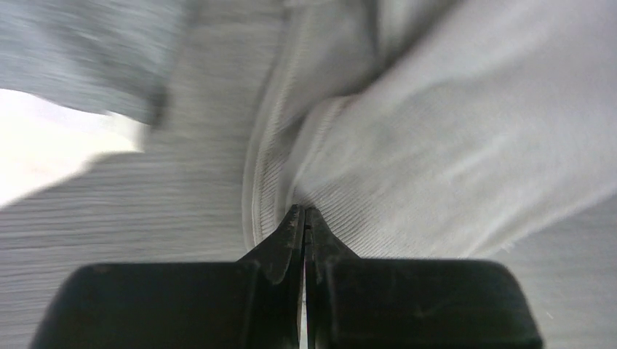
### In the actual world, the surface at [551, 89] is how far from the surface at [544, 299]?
13.3 centimeters

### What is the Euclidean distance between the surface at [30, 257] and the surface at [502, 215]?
23.6 centimeters

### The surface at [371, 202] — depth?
14.9 centimeters

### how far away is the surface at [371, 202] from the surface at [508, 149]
6.7 centimeters

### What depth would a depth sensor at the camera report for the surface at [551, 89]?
13.2 centimeters

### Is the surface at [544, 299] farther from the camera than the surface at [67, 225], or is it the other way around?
The surface at [544, 299]

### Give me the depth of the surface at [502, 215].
15.8 centimeters

